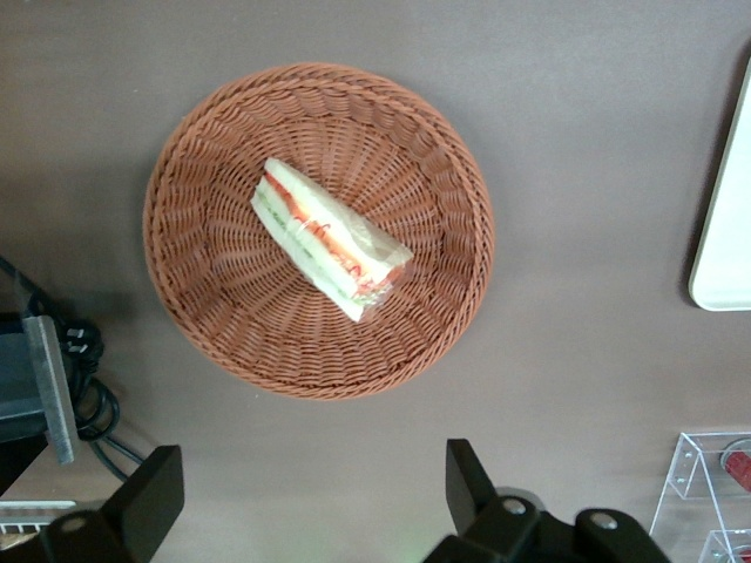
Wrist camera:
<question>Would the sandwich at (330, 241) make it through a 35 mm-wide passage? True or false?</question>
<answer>false</answer>
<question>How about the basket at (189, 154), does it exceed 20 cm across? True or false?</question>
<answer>true</answer>
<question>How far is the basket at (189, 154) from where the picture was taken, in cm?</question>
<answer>Roughly 36.0 cm from the viewpoint.</answer>
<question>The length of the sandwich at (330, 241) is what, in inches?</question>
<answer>Best guess, 5.6 in.</answer>
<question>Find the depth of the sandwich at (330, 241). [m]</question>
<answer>Depth: 0.355 m.</answer>
